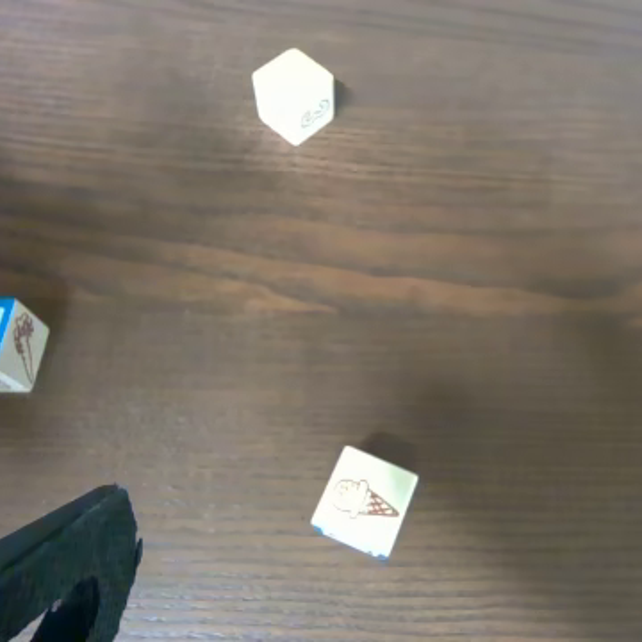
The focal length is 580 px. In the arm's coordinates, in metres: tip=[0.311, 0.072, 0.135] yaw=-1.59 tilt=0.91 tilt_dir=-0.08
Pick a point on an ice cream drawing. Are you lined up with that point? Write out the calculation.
Ice cream drawing: pixel (355, 500)
Where the gripper would land if it went straight down: (378, 581)
Error right in the image ≈ -0.009 m
Error up in the image ≈ 0.025 m
Image right, in the arm's axes = (cos(yaw), sin(yaw)) = (cos(-1.59), sin(-1.59)) = (-0.019, -1.000)
Image up, in the arm's axes = (-sin(yaw), cos(yaw)) = (1.000, -0.019)
Move = error right × image right + error up × image up = -0.009 × (-0.019, -1.000) + 0.025 × (1.000, -0.019) = (0.025, 0.009) m
Target = tip + move = (0.311, 0.072) + (0.025, 0.009) = (0.336, 0.081) m
Distance to move = √(0.025² + 0.009²) = 0.027 m
Lined up (within 0.02 m)? 0.027 ≥ 0.02, so no
